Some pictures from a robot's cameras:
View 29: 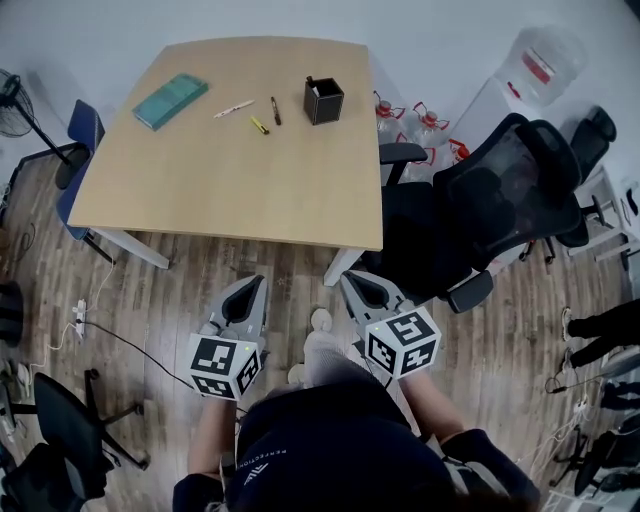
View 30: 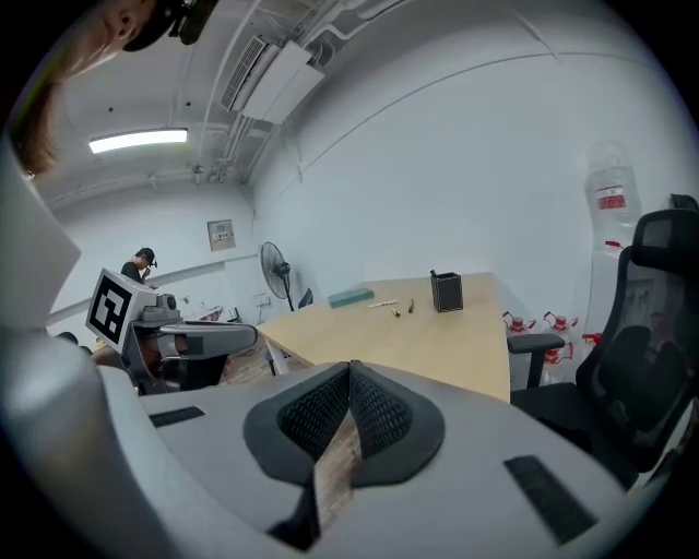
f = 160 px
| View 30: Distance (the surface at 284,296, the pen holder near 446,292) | 2.09 m |
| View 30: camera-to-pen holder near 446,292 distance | 0.50 m |
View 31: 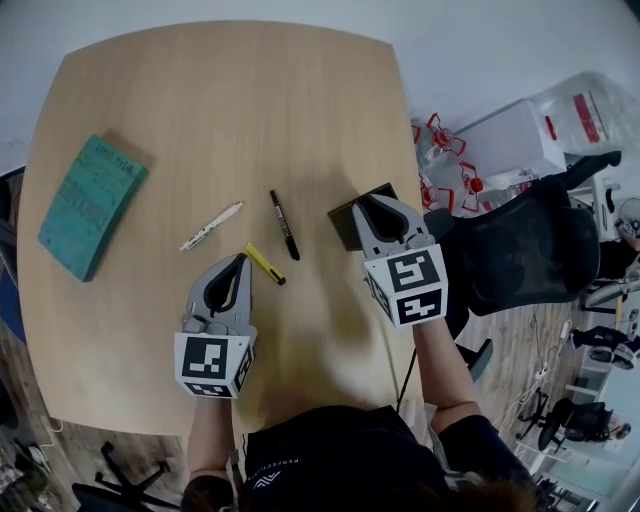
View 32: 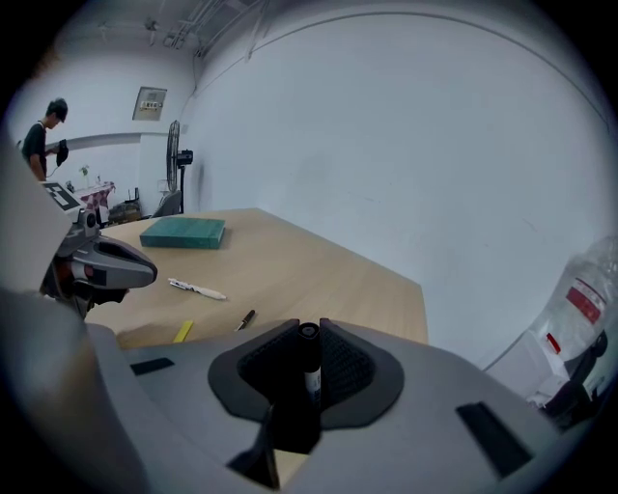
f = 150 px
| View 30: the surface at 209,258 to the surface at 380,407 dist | 3.35 m |
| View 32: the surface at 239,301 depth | 0.26 m |
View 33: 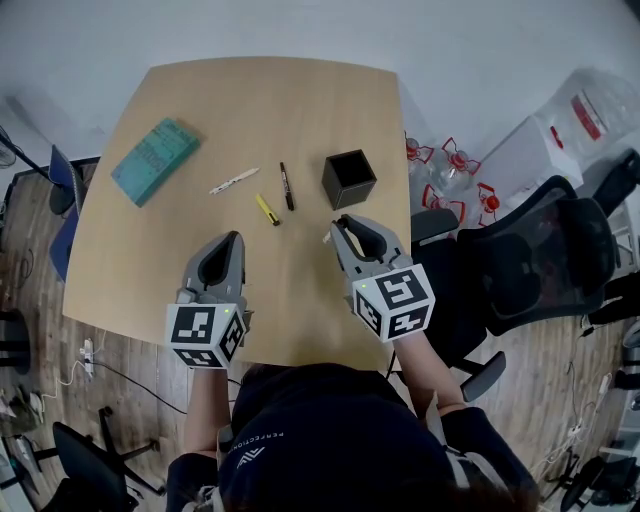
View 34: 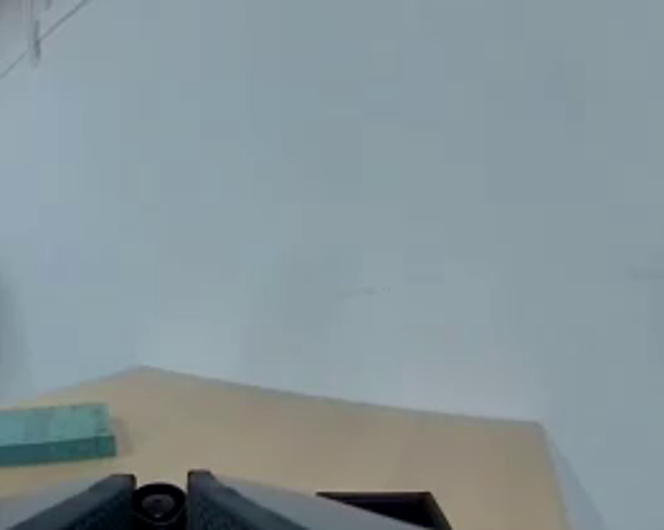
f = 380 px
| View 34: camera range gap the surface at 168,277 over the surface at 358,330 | 0.15 m |
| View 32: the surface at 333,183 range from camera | 0.61 m |
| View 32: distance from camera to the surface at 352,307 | 0.32 m |
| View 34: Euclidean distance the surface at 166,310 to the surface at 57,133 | 0.86 m |
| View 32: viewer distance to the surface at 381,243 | 0.56 m |
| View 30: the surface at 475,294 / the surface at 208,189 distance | 3.92 m |
